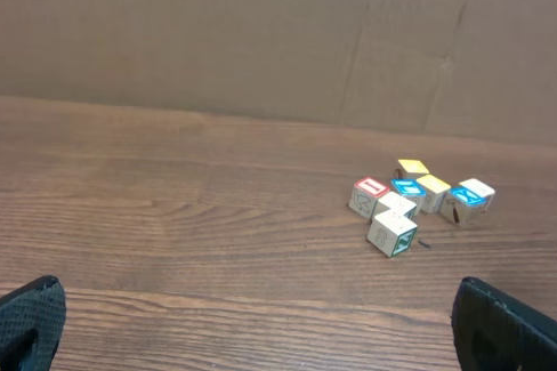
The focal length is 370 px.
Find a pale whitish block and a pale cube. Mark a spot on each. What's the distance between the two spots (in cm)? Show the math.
Pale whitish block: at (393, 228), depth ≈ 34.9 cm
Pale cube: at (370, 190), depth ≈ 40.4 cm
Offset in the image plane ≈ 3.3 cm
Depth offset = 40.4 − 34.9 = 5.5 cm
Straight-line distance = √(offset in the image plane² + depth offset²) = √(3.3² + 5.5²) = 6.4 cm
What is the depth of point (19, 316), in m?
0.079
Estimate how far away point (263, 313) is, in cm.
28.9
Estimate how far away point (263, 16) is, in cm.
55.3
